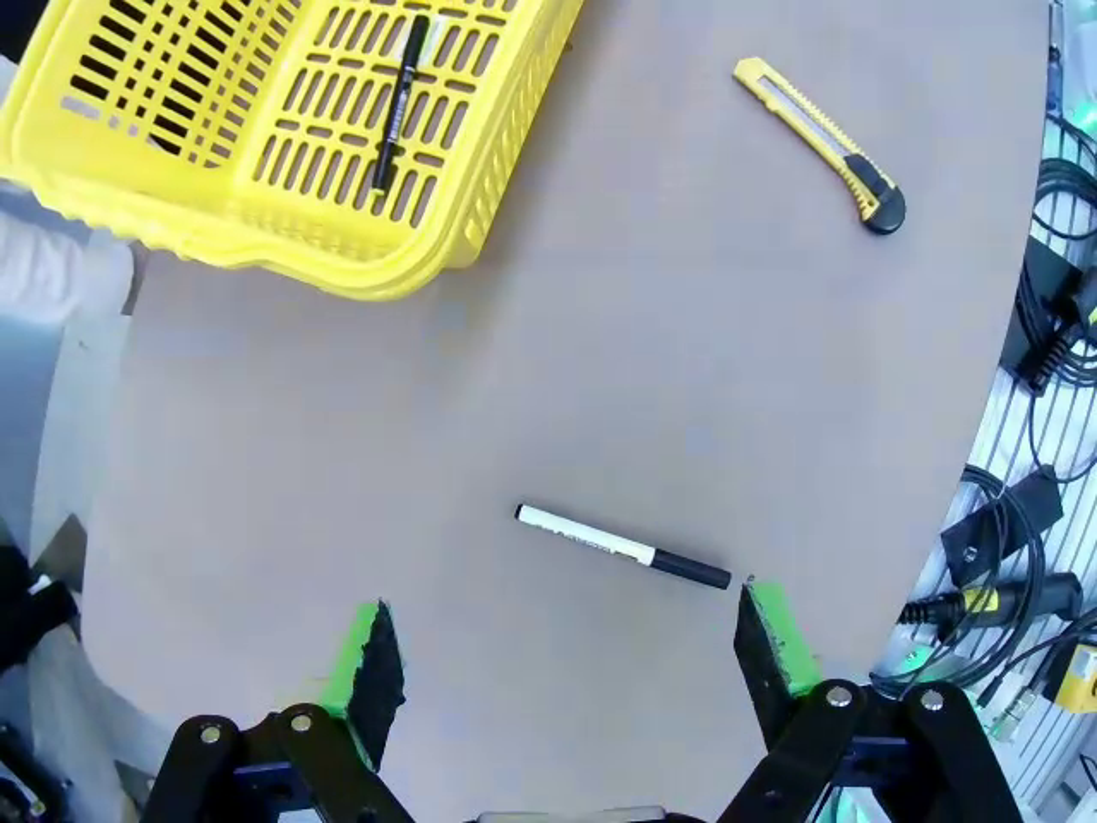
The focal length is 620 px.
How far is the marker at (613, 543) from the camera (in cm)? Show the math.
Actual size ≈ 13.8 cm
Edges: (516, 511), (729, 582)
Size in pixels = √((729 - 516)² + (582 - 511)²) = 225 px
Distance = focal length · actual size / size in pixels = 620 · 13.8 / 225 = 38.0 cm
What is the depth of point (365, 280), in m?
0.181
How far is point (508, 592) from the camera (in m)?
0.384
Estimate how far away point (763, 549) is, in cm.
36.9
